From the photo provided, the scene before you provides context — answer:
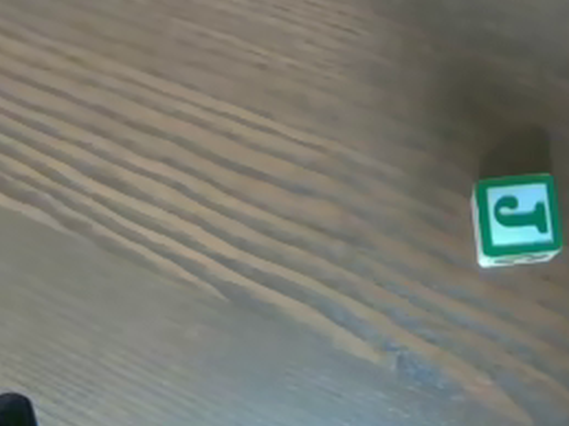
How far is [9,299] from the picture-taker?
33.2 centimetres

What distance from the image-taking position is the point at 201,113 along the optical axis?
0.329 m

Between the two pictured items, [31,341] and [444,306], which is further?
[31,341]

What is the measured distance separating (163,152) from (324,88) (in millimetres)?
77

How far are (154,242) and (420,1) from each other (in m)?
0.160

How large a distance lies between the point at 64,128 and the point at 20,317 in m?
0.086

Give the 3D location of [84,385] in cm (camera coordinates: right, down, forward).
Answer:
(-8.3, 7.3, 31.7)

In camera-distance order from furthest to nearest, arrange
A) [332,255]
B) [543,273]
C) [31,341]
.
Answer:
[31,341] → [332,255] → [543,273]

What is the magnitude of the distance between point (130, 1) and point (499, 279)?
0.705 feet

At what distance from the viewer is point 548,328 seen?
0.279 metres

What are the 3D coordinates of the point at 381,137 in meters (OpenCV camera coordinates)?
(0.043, -0.033, 0.309)

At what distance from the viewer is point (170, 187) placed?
0.325 m

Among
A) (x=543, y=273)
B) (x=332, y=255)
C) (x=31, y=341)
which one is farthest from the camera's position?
(x=31, y=341)

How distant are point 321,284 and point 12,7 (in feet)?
0.671

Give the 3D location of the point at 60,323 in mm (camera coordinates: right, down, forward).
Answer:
(-95, 48, 325)

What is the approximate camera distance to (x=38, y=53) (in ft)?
1.158

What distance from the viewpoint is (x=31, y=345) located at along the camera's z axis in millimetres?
326

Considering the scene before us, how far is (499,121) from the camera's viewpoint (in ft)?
0.978

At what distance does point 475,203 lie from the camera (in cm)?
26.5

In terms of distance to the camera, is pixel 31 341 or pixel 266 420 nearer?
pixel 266 420

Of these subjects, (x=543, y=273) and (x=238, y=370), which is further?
(x=238, y=370)

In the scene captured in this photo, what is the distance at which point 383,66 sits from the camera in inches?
12.37

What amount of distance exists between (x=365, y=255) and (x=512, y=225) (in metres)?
0.067
